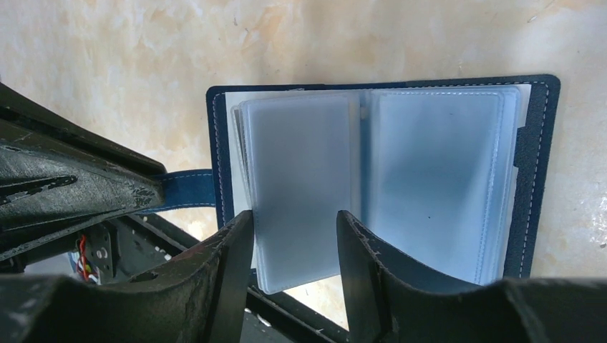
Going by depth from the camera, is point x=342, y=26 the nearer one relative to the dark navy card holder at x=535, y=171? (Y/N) N.
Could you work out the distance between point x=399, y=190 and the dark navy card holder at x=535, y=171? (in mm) 55 mm.
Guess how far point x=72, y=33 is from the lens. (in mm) 326 mm.
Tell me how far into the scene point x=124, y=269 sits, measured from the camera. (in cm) 36.5 cm.
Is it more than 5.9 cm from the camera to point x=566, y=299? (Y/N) N.
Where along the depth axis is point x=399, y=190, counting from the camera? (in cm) 15.1 cm.
